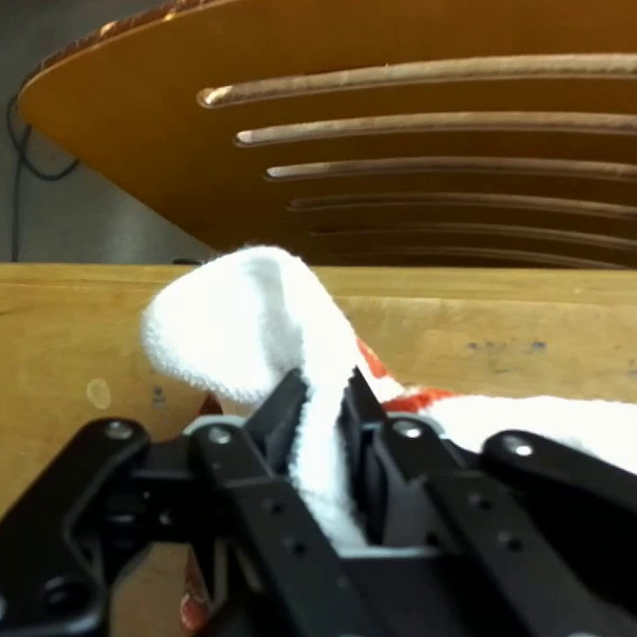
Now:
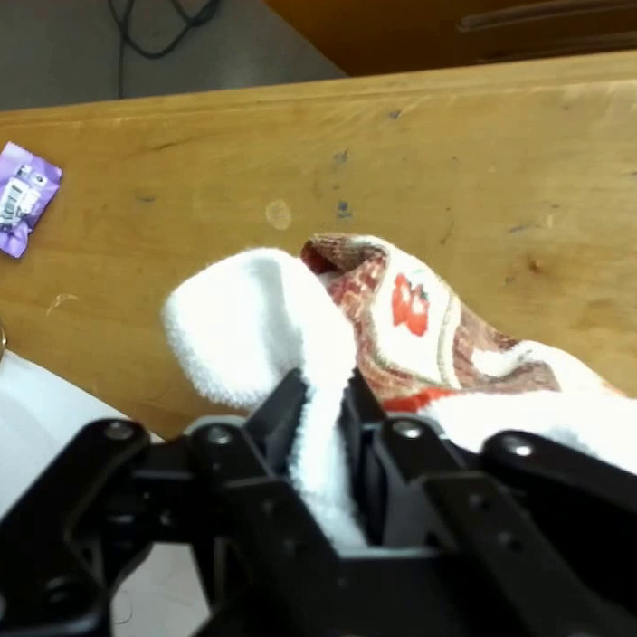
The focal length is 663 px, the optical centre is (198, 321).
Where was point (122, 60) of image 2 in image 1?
[19, 178]
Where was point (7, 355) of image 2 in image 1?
out of view
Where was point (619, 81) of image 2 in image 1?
[390, 298]
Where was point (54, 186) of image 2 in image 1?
out of view
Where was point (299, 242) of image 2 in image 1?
hidden
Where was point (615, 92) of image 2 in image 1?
[388, 307]
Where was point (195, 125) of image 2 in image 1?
[24, 296]
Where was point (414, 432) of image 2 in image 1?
on the gripper
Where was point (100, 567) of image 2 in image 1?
on the gripper
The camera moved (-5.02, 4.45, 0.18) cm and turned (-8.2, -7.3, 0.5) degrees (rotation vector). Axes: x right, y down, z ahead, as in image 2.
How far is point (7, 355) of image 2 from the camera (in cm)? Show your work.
In image 1: out of view, so can't triangulate
Depth ≈ 48.9 cm
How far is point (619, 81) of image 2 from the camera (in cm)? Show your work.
In image 1: (390, 298)
Lens distortion: small
With the camera's turn undone = (390, 298) rotated by (8.2, 7.3, -0.5) degrees = (489, 196)
Shift in x = 489 - 619 = -130 px
Pixels from centre = 489 - 198 = 291 px
Depth = (focal length × move right - pixels from centre × move ahead) / shift = (663 × (-5.02) - 291 × 0.18) / (-130) = (-3328.26 - 52.38) / (-130) = -3380.64 / (-130) = 26.0 cm
